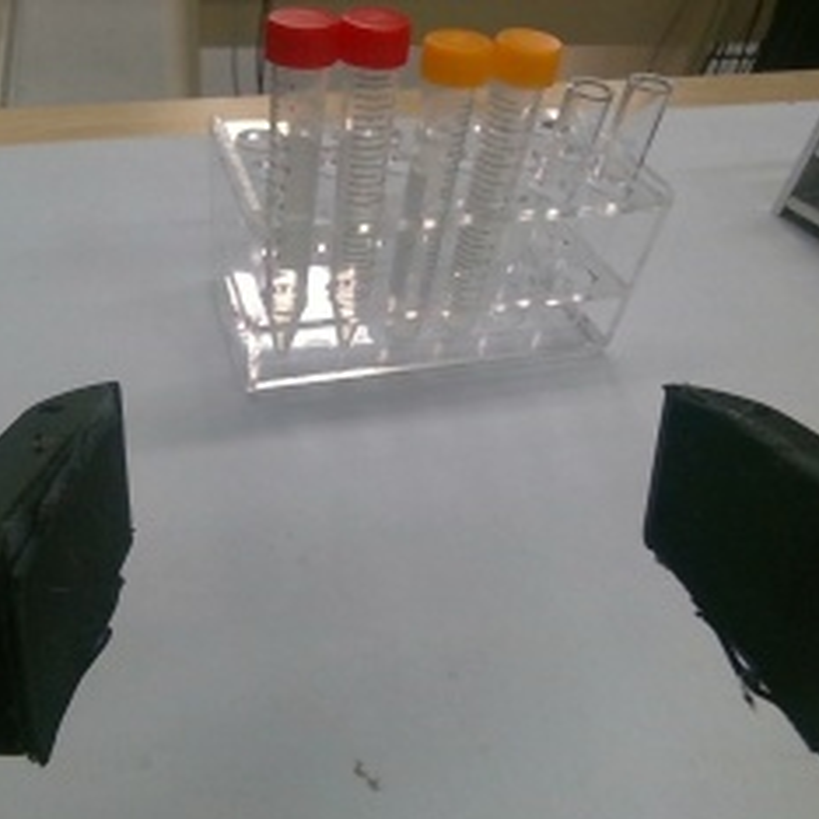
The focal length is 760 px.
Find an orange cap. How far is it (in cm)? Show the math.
Location: (456, 47)
Edge pixels: (421, 57), (491, 57)
Size in the image = 491 - 421 = 70 px
Actual size ≈ 2.0 cm
Distance from the camera = focal length * actual size / size in the image = 760 * 2.0 / 70 = 21.7 cm
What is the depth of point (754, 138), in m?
0.489
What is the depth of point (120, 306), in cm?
32.0
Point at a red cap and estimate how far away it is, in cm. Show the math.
Location: (302, 43)
Edge pixels: (267, 38), (337, 38)
Size in the image = 337 - 267 = 70 px
Actual size ≈ 1.9 cm
Distance from the camera = focal length * actual size / size in the image = 760 * 1.9 / 70 = 20.6 cm
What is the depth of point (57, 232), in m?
0.356
